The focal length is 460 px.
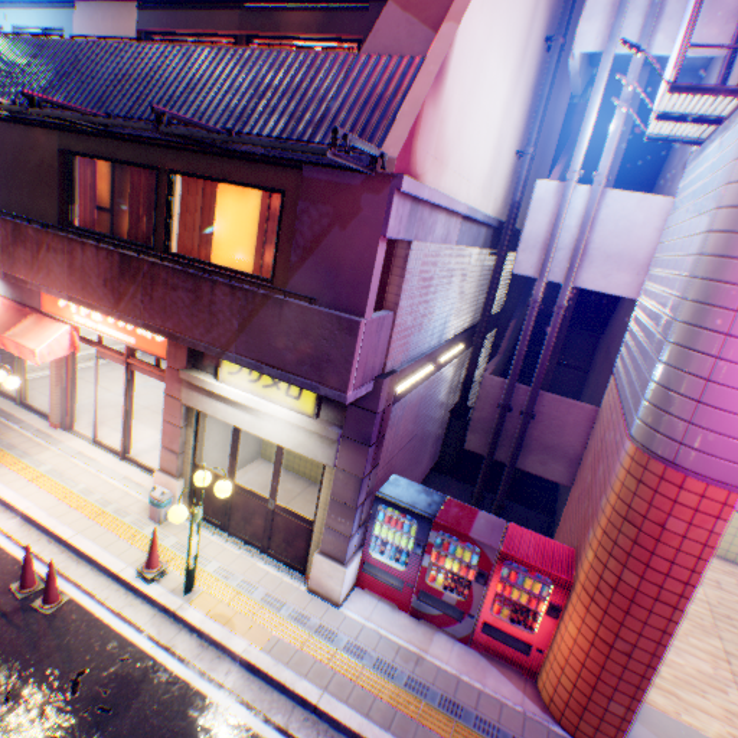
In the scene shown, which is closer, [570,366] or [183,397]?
[183,397]

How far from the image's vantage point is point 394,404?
8.38 metres

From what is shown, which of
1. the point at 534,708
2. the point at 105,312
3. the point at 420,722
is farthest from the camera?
the point at 105,312

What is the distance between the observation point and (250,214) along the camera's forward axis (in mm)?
8781

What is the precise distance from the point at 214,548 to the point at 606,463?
24.1ft

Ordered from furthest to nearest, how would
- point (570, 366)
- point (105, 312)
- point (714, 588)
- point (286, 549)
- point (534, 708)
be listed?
1. point (570, 366)
2. point (714, 588)
3. point (286, 549)
4. point (105, 312)
5. point (534, 708)

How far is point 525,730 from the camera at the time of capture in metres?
7.04

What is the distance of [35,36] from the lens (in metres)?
9.22

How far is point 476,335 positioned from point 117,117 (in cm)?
961

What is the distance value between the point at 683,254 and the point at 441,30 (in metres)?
4.55

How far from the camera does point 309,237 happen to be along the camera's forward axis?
20.6ft

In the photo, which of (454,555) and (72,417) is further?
(72,417)

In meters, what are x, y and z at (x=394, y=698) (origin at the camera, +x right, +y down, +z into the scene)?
(0.37, 4.91, 7.08)

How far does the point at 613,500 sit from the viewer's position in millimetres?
6552

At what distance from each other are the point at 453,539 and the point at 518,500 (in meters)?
5.86

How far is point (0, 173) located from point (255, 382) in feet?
28.4

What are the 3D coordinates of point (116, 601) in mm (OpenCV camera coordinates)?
(-4290, 3924, 7893)

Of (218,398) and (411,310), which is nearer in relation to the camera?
(411,310)

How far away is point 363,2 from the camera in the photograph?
8.26 metres

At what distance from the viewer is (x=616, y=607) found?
6.44m

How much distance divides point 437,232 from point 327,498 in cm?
497

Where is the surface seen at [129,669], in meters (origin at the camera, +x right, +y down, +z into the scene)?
(-3.54, 4.41, 6.91)

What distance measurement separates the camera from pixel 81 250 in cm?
809
